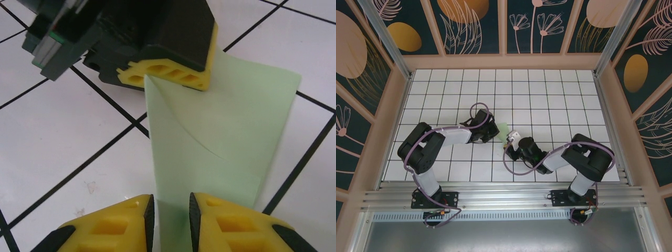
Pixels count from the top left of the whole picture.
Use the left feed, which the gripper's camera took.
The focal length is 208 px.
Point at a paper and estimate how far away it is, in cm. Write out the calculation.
Pixel: (225, 132)
Endpoints: (153, 154), (279, 141)
Size in pixels = √((279 - 153)² + (154 - 141)²) = 127 px
Real size ≈ 8.3 cm
Distance = focal length × real size / size in pixels = 208 × 8.3 / 127 = 13.6 cm
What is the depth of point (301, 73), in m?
0.164
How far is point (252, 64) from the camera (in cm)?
17.4
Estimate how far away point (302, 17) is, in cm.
20.3
